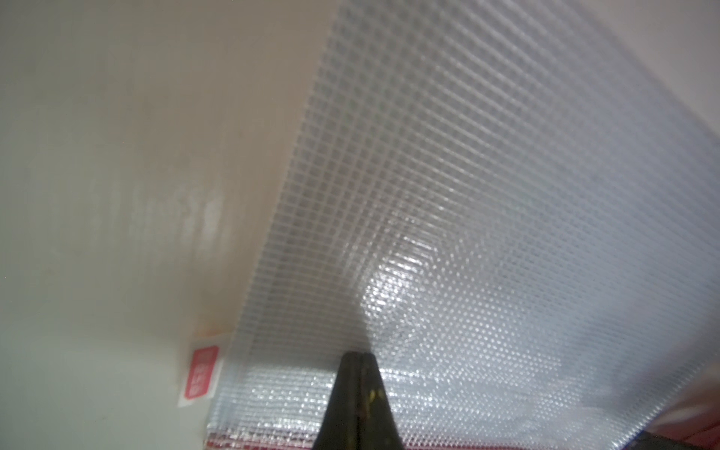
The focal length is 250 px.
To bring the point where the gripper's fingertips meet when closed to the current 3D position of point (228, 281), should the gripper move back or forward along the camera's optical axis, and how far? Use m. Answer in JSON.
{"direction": "back", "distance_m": 0.025}

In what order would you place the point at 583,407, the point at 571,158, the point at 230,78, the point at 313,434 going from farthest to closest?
the point at 583,407 > the point at 313,434 > the point at 571,158 > the point at 230,78

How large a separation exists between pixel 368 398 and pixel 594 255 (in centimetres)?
9.5

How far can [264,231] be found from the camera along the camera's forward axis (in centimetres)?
6.7

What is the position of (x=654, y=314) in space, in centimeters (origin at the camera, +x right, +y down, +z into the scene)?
(13.6, 3.9, 11.5)

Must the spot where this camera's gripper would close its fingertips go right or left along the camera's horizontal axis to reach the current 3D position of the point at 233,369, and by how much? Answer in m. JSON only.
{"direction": "left", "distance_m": 0.042}

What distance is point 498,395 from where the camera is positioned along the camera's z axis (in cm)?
11.9

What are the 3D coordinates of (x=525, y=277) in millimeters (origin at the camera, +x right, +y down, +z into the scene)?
(61, 18, 92)

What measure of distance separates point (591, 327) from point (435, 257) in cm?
9.1

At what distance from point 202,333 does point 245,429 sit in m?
0.046

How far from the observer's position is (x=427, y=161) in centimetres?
6.9

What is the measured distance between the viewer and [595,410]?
0.143m

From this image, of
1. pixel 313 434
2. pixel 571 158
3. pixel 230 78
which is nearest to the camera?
pixel 230 78

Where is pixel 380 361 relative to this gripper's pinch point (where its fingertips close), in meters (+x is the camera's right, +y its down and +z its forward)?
(0.008, -0.002, 0.001)

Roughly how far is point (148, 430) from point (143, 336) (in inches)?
1.69

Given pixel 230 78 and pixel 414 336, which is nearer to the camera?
pixel 230 78

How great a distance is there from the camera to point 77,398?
0.079 meters

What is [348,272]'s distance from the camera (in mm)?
77

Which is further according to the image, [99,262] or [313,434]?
[313,434]

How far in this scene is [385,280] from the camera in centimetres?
8.1

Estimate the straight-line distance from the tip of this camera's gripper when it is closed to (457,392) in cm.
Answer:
5.0

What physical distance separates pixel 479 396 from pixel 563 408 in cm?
6.1

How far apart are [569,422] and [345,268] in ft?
0.552

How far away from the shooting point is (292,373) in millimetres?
89

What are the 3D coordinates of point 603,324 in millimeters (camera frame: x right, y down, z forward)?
(110, 42, 112)

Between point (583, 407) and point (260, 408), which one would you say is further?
point (583, 407)

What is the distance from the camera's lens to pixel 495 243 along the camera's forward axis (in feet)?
0.274
